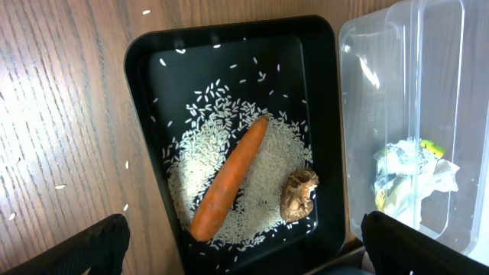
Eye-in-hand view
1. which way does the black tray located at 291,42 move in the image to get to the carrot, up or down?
down
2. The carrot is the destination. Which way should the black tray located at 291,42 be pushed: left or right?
left
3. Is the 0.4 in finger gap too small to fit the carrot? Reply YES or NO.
YES
